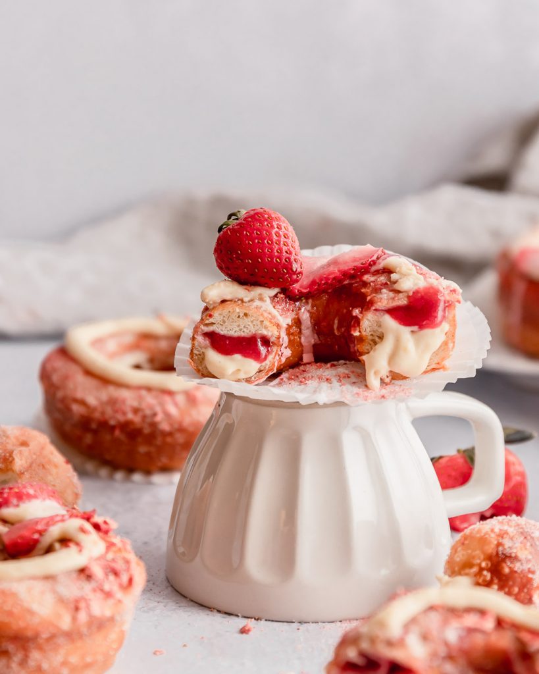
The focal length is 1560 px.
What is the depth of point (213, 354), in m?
0.521
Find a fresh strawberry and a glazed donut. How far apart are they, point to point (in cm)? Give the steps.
Fresh strawberry: pixel (463, 472), depth ~ 62.3 cm
Glazed donut: pixel (331, 320), depth ~ 54.0 cm
Gap in the image plane ~ 8.2 cm
Depth gap = 62.3 - 54.0 = 8.3 cm
Distance = sqrt(gap in the image plane**2 + depth gap**2) = sqrt(8.2**2 + 8.3**2) = 11.7 cm
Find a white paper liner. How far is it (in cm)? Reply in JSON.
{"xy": [349, 371], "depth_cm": 53.3}
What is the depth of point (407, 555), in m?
0.540
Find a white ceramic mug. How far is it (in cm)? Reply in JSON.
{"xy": [320, 505], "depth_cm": 53.5}
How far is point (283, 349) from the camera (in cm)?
53.2
